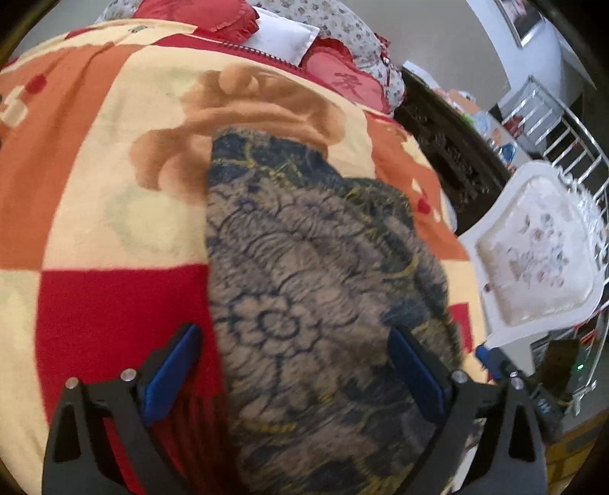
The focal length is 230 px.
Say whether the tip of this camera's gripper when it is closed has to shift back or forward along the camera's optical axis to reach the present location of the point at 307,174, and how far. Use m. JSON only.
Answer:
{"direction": "forward", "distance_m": 0.036}

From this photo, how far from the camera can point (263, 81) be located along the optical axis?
6.93 inches

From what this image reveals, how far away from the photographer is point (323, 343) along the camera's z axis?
11.1 centimetres

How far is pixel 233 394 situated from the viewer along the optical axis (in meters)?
0.09

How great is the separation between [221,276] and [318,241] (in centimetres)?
6.0

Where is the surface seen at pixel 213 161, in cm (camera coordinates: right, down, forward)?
(-5.3, -6.4, 13.7)

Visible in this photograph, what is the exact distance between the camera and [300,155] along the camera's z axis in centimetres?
17.2

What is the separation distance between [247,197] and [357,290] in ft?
0.28

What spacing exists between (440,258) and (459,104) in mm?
1400

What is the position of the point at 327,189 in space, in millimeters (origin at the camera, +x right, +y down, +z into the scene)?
(24, -53, 167)

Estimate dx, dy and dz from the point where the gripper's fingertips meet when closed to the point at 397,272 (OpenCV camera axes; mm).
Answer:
(75, -26, 28)

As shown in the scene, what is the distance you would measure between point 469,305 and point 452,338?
0.24m

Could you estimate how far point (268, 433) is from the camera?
0.09m

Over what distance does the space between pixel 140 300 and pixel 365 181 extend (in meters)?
0.20

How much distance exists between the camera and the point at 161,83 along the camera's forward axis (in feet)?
0.43

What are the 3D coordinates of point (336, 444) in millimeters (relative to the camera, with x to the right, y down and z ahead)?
(22, 98, 94)

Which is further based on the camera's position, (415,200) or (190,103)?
(415,200)

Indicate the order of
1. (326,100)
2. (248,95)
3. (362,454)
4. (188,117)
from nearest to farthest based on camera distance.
(362,454) < (188,117) < (248,95) < (326,100)

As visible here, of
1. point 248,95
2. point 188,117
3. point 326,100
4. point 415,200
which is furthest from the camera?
point 415,200

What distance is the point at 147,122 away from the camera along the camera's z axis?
0.13 m

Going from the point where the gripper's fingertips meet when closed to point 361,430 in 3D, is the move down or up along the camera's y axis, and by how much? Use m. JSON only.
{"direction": "down", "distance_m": 0.063}

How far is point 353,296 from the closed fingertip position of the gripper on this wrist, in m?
0.04

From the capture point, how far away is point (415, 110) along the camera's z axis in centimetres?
94.5

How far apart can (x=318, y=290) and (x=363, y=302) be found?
0.03 m

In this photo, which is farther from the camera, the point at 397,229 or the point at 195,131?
the point at 397,229

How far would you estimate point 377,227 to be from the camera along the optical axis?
6.88 inches
